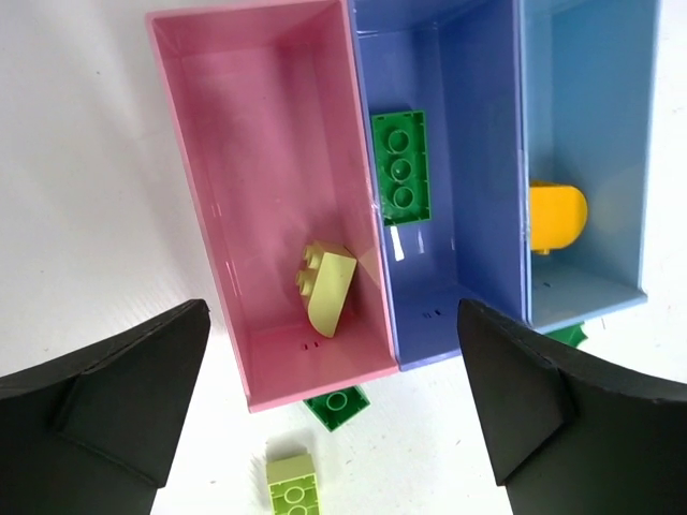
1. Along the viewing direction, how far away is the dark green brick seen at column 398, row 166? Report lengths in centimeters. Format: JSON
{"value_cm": 24.3}
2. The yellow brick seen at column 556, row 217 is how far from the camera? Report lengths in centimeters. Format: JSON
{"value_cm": 25.0}
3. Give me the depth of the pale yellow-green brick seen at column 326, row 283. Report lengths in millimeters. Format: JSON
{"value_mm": 227}
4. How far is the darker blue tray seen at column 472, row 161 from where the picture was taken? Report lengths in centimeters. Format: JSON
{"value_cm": 23.2}
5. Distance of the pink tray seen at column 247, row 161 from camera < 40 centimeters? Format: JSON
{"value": true}
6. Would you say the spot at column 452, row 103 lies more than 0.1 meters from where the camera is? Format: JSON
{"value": true}
